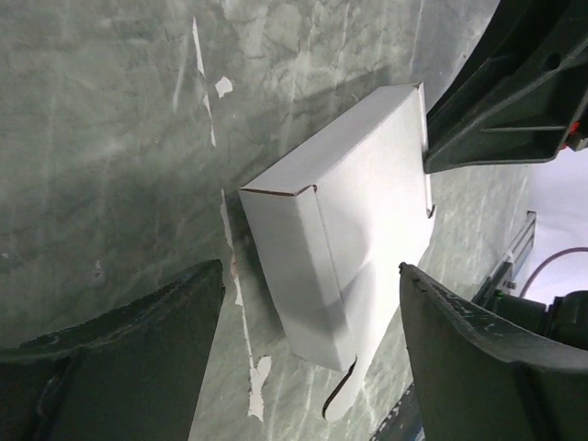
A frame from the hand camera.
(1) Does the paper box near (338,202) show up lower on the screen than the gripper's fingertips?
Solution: No.
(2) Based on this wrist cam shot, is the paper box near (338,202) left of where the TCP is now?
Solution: no
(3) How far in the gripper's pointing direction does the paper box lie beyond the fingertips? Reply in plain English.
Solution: 0.016 m ahead.
